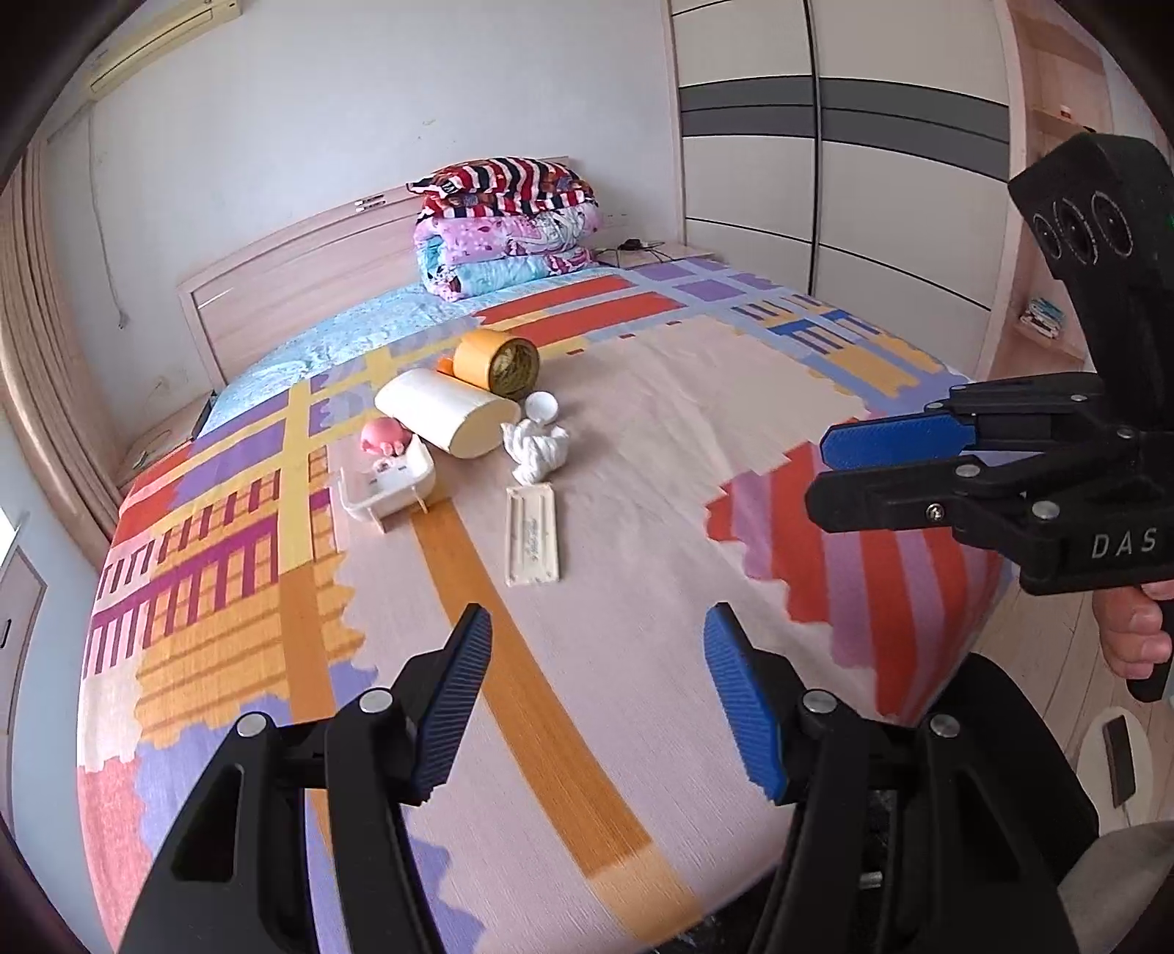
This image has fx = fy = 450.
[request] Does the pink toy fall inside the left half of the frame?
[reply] yes
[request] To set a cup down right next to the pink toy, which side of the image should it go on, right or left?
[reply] left
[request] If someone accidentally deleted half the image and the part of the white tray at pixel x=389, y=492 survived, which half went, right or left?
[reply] right
